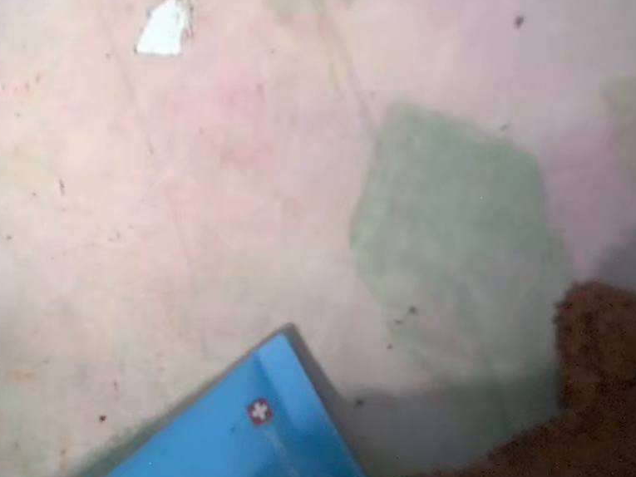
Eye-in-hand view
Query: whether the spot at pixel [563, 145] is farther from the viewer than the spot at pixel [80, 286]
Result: Nope.
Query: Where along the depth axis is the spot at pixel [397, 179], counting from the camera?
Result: That's 9.7cm.
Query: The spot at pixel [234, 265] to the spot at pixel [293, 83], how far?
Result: Estimated: 3.2cm.
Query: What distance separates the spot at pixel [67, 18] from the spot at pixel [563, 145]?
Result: About 9.4cm.
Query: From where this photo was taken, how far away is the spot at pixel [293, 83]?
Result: 10.1cm from the camera.
